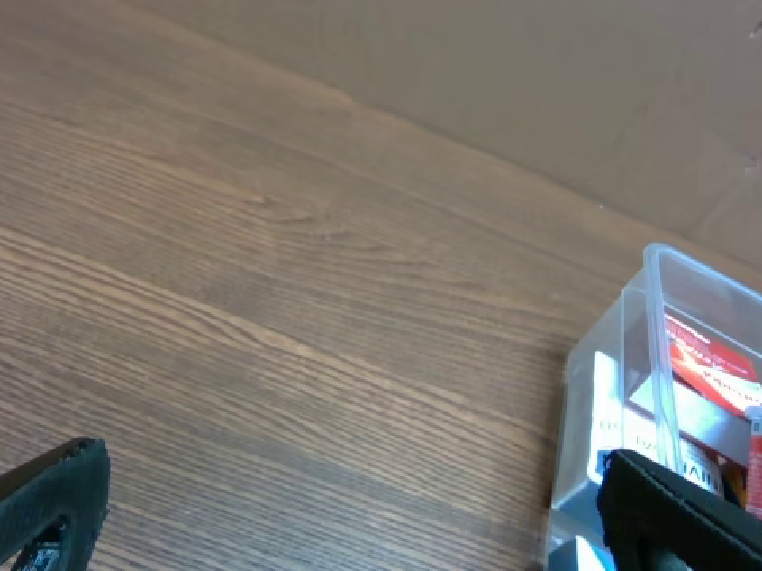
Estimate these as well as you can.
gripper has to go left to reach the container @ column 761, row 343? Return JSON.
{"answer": false}

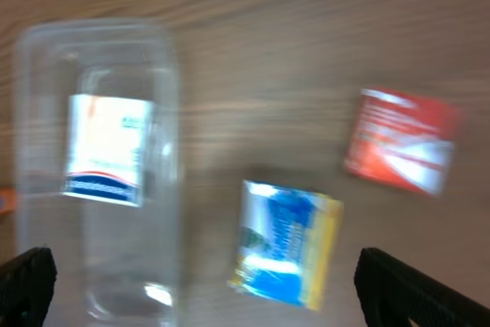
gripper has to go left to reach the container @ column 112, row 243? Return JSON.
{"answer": true}

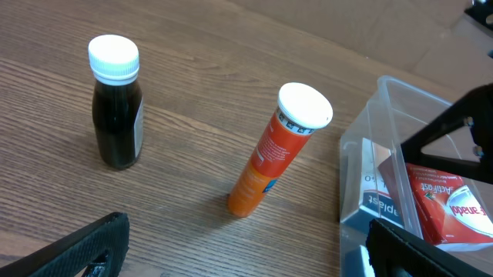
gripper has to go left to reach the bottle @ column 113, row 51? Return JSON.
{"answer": true}

